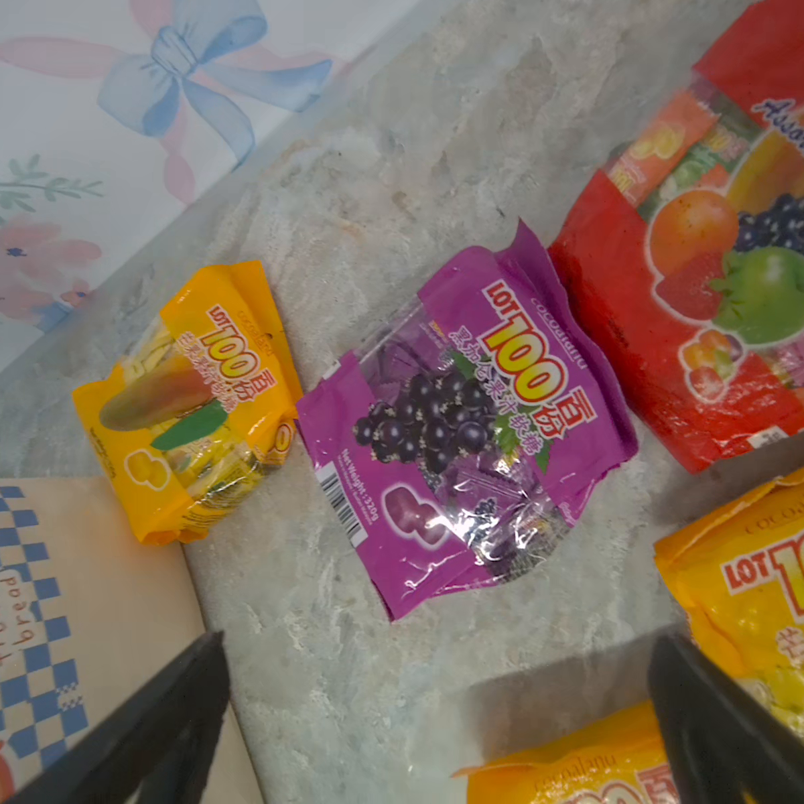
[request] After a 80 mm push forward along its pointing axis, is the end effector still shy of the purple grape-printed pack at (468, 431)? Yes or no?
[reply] yes
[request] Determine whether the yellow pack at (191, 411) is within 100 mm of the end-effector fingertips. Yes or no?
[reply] no
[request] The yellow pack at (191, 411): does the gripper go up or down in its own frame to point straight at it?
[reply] down
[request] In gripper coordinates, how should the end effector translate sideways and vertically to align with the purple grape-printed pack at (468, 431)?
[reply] right: 9 mm; down: 31 mm
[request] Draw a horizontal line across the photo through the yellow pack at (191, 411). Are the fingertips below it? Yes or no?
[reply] yes
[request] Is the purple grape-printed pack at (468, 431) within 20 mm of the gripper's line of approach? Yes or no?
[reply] no
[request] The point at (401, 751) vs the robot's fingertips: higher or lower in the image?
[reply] lower
